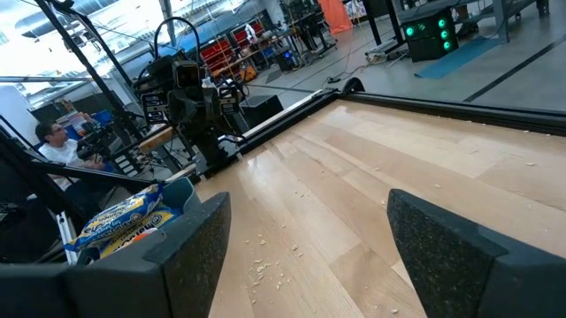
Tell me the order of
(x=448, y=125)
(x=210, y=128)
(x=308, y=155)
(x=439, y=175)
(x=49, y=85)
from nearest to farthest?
1. (x=439, y=175)
2. (x=448, y=125)
3. (x=308, y=155)
4. (x=210, y=128)
5. (x=49, y=85)

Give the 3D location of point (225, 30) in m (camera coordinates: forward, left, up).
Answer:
(4.540, 0.897, 2.025)

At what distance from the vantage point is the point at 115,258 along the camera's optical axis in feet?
0.201

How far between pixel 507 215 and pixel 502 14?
3.420 metres

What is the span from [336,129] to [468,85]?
7.522 feet

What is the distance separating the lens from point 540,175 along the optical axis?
284mm

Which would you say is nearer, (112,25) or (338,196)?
(338,196)

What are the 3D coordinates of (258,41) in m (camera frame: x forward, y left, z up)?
(4.765, 0.384, 1.946)

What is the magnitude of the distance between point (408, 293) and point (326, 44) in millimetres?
5373

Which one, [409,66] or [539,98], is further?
[409,66]

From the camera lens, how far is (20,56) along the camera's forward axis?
3.441 m

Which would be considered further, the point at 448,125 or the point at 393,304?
the point at 448,125

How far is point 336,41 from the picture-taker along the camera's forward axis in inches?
205.67

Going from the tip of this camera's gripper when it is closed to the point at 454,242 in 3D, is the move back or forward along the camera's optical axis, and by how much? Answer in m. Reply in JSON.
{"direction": "back", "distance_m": 0.038}

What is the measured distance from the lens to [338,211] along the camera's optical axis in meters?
0.380

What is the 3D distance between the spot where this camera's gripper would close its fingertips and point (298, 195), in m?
0.351

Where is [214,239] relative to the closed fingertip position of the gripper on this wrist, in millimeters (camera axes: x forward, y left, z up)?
(-21, 31, -6)

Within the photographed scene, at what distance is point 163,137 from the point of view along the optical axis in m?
2.063

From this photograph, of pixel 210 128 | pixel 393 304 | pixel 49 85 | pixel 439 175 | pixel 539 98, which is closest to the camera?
pixel 393 304

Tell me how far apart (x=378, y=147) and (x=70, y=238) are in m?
0.673

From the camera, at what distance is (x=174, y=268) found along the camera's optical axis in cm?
6.4

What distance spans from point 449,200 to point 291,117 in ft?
1.757

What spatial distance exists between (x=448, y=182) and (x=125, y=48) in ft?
15.410

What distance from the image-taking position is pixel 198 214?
86 mm

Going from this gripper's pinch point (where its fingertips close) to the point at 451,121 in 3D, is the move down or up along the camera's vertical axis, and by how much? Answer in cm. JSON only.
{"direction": "up", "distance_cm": 7.6}

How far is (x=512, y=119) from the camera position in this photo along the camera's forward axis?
36.2 cm

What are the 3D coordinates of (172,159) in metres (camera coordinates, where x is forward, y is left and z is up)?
(2.131, 0.806, -0.007)
